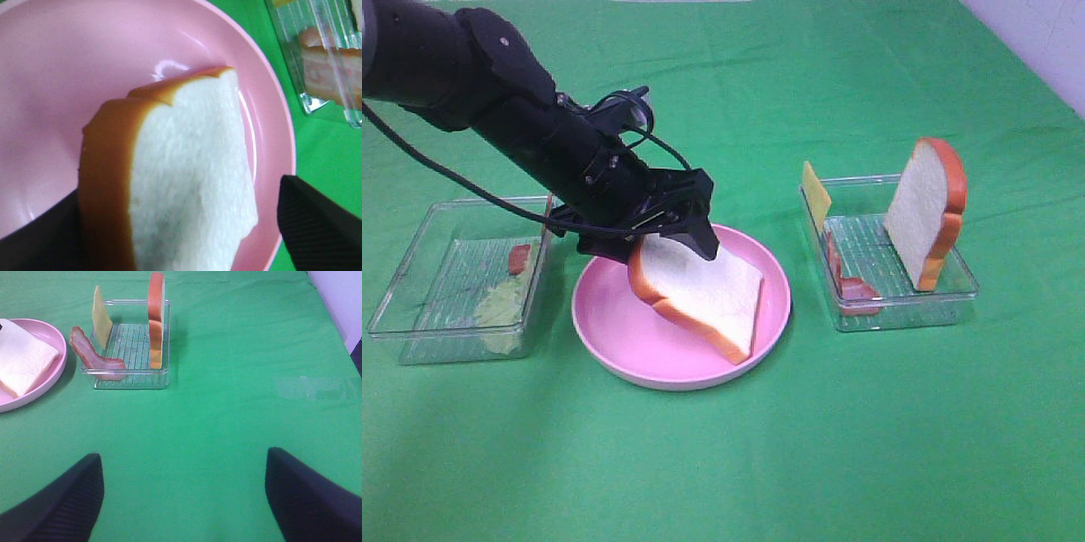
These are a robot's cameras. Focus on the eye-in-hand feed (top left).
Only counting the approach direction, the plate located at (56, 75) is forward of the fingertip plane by 0.057m.
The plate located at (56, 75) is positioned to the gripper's left.
